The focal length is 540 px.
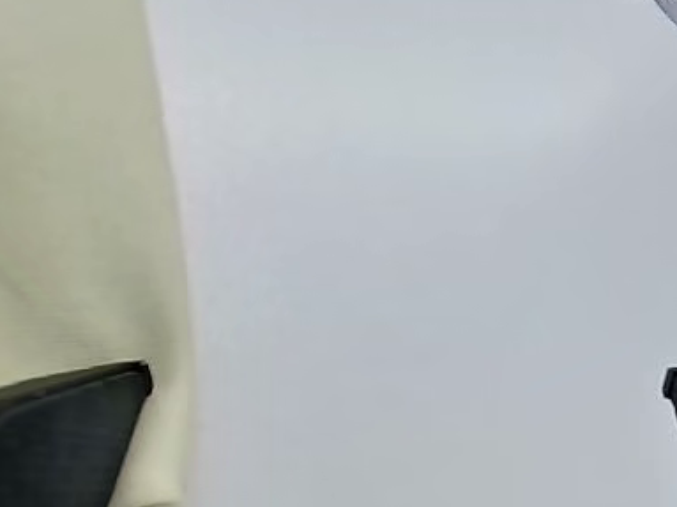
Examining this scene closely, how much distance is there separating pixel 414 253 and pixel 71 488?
0.088 m

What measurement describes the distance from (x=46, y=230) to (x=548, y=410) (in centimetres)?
11.7

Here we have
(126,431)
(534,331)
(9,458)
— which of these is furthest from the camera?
(534,331)

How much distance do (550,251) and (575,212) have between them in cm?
2.2

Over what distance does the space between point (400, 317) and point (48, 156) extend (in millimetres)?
74

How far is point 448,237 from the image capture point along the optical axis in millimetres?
142

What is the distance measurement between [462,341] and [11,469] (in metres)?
0.094

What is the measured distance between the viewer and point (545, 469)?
0.123m

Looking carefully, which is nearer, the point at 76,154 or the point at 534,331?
the point at 76,154

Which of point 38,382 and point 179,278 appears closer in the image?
point 38,382

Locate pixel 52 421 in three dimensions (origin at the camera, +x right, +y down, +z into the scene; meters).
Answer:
(-0.038, 0.022, 0.074)

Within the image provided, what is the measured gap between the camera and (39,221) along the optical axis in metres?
0.100

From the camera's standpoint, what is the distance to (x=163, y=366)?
99 mm

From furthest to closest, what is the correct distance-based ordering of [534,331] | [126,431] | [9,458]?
1. [534,331]
2. [126,431]
3. [9,458]

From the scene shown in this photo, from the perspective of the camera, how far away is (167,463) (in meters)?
0.090

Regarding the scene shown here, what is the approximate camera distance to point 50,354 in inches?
3.43

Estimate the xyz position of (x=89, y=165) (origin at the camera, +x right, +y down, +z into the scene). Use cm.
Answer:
(-4.4, -1.5, 10.7)

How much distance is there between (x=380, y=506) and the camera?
0.102m

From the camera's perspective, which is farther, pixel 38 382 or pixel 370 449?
pixel 370 449

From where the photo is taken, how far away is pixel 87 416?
8.0cm

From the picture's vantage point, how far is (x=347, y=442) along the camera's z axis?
10.6cm

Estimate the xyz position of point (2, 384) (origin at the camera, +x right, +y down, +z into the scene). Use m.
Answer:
(-0.049, 0.020, 0.084)

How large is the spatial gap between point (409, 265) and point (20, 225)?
0.255 ft
